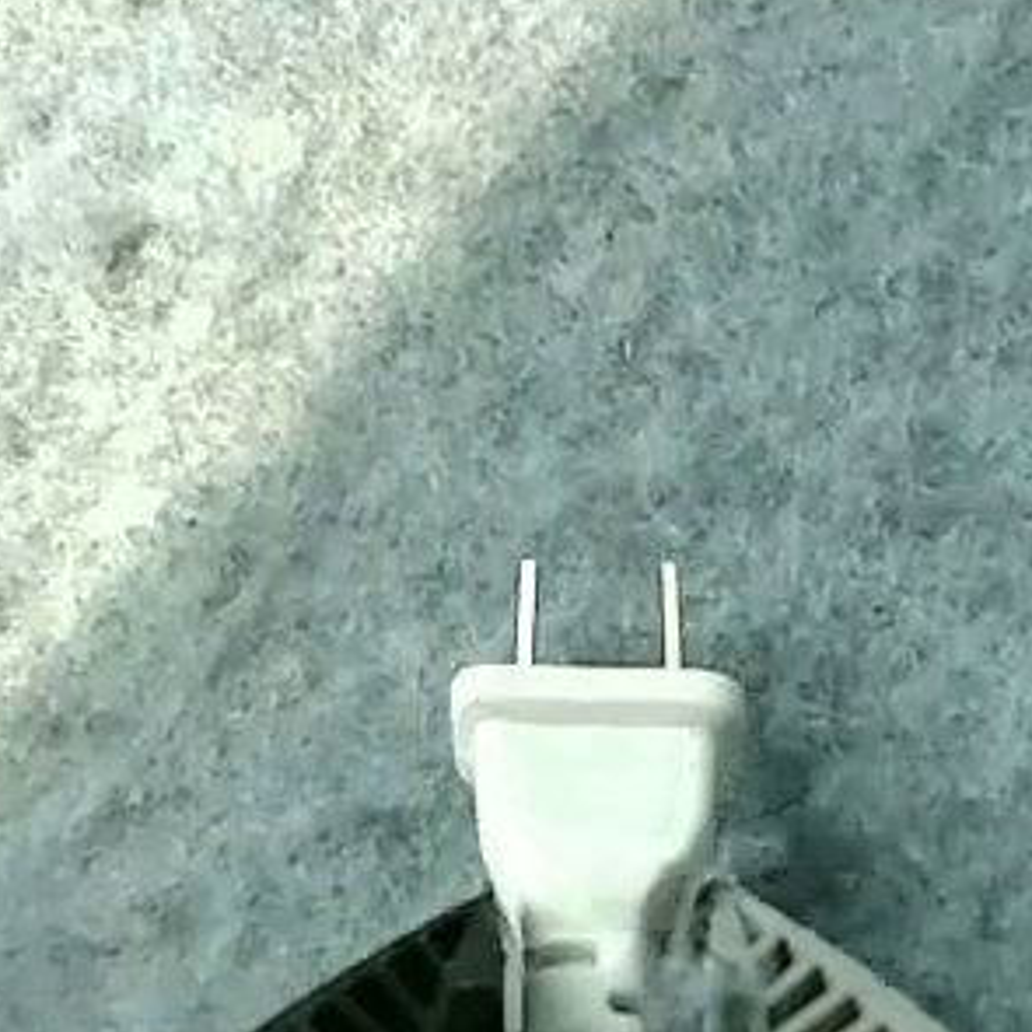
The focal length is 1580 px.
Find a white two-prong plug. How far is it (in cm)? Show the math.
Location: (592, 785)
Endpoints: (484, 860), (711, 860)
Size in the image = 711 − 484 = 227 px
Actual size ≈ 1.8 cm
Distance from the camera = focal length × actual size ÷ size in the image = 1580 × 1.8 ÷ 227 = 12.5 cm
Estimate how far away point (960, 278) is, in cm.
16.4
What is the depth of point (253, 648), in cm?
16.0
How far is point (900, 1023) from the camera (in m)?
0.108
